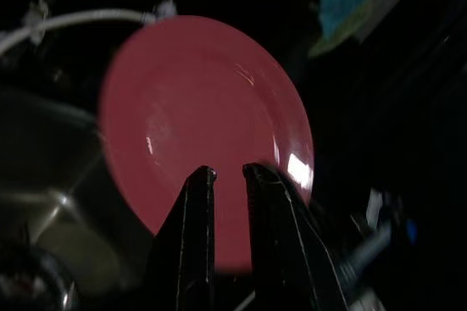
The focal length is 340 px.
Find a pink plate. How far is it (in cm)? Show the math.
Location: (195, 97)
Edges: (137, 213), (272, 57)
Size in the image = √((272 − 137)² + (213 − 57)²) = 206 px
Actual size ≈ 15.7 cm
Distance = focal length × actual size / size in the image = 340 × 15.7 / 206 = 25.9 cm
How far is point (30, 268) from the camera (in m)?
0.469
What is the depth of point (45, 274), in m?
0.478
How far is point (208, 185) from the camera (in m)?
0.094
